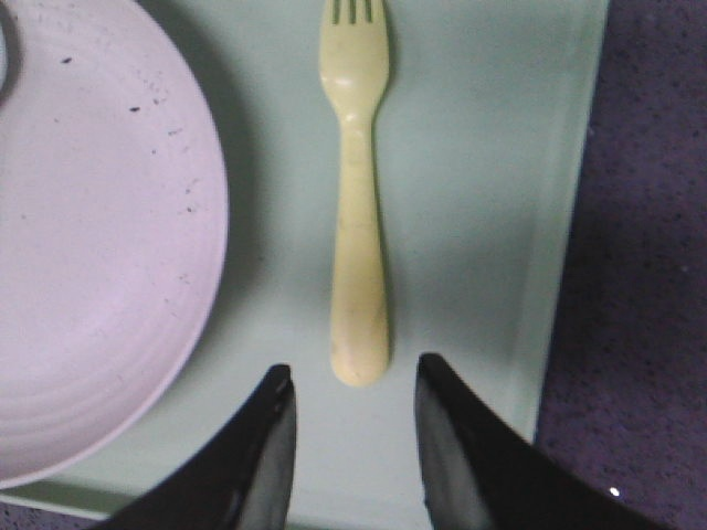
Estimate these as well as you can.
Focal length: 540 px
the tray near 484,110 vert. offset from the gripper axis, wrist cam (centimetres):
4.8 up
the tray near 484,110 axial distance ahead of gripper (centimetres):
11.5
lateral move to align with the stubby yellow plastic fork near 355,66 (centimetres):
0.2 to the left
fingers to the plate near 114,212 forward along the tool axis (centimetres):
10.5
